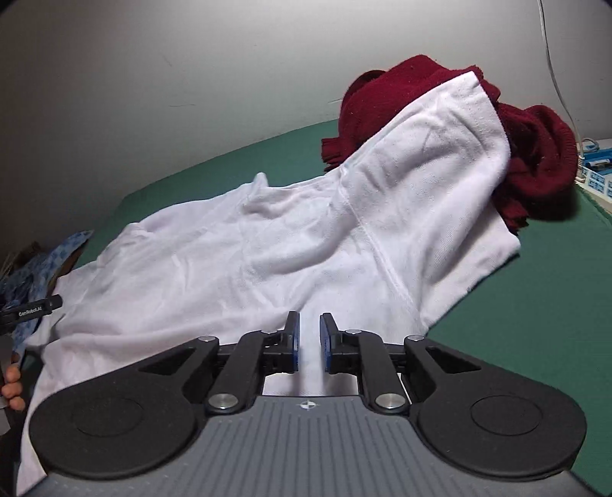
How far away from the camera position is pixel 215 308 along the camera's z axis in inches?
8.36

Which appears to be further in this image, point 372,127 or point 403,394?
point 372,127

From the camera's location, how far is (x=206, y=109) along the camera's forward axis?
0.51 meters

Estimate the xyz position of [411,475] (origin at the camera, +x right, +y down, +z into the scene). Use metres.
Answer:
(0.018, 0.039, 0.035)

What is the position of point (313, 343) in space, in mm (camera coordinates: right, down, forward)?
(3, 60, 172)

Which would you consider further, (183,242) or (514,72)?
(514,72)

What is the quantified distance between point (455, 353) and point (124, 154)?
0.74 metres

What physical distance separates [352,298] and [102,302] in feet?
0.88

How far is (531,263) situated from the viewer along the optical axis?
0.535 ft

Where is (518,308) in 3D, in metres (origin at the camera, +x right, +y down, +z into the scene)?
(0.137, 0.039, 0.146)

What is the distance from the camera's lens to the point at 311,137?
1.538 feet

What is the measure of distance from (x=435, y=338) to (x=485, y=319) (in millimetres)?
36

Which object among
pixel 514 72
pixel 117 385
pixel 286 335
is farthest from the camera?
pixel 514 72

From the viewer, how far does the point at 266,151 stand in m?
0.48

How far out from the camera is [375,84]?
311 mm

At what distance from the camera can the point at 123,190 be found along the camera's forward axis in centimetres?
62.9

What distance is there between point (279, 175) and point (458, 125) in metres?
0.26

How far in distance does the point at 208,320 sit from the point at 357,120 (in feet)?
0.98

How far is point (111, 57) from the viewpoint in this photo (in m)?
0.39

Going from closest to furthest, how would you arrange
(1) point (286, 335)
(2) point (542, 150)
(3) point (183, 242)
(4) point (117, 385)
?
(4) point (117, 385)
(1) point (286, 335)
(2) point (542, 150)
(3) point (183, 242)

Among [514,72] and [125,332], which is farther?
[514,72]

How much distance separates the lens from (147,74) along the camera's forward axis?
439 mm

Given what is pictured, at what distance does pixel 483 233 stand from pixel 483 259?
2.3 cm
